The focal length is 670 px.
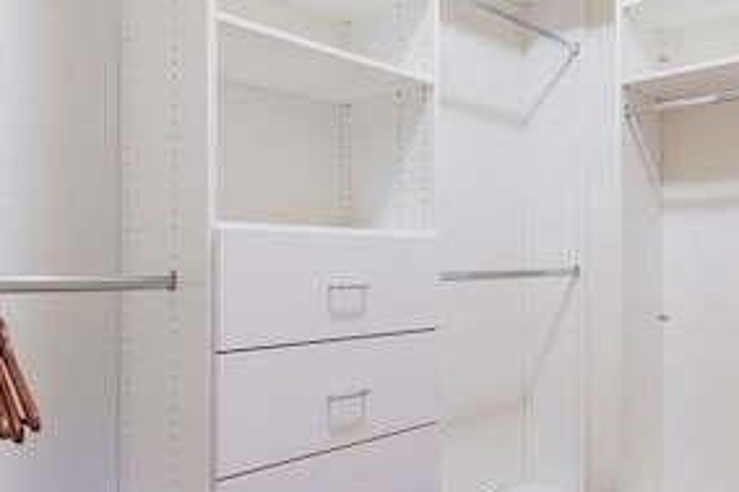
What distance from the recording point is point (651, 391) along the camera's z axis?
2.19m

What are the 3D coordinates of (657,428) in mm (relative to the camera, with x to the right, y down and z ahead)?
(1031, 651, 2205)

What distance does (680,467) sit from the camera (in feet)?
7.18

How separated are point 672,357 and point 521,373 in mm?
625

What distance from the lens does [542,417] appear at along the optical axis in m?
2.61

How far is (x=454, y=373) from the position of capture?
2411mm

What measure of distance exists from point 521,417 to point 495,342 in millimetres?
362

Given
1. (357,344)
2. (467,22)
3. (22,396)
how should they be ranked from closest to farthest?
(22,396), (357,344), (467,22)

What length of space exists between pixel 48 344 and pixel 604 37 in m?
2.07

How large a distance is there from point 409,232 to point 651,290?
0.97 m

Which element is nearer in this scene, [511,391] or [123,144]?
[123,144]

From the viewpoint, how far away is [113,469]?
1699 mm

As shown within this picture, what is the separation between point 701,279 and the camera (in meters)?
2.14

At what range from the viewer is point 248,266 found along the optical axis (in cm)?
144

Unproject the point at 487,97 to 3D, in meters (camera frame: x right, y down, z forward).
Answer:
(0.48, -0.57, 2.55)

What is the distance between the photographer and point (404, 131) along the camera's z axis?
1912 mm

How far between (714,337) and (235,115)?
166cm

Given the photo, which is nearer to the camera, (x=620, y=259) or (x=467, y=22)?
(x=620, y=259)

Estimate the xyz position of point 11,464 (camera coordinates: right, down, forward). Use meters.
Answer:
(-0.71, 0.46, 1.58)

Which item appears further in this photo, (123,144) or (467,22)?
(467,22)

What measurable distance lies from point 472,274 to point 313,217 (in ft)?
1.73

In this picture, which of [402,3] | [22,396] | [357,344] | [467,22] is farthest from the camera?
[467,22]

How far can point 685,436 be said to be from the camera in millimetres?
2176
